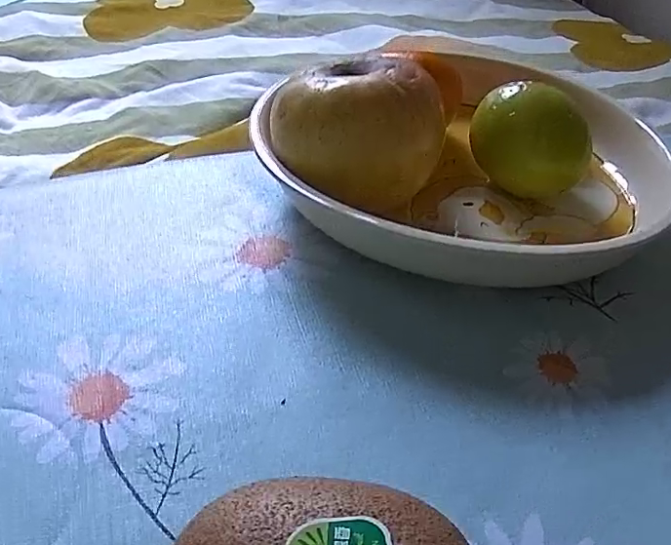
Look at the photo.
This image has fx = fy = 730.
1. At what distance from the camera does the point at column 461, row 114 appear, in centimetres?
39.9 cm
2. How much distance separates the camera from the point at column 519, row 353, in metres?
0.260 m
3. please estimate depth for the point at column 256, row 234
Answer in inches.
12.3 in
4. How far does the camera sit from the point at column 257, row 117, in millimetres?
325 mm
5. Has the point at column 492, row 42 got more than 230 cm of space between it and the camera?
No
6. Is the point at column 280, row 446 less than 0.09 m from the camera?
No
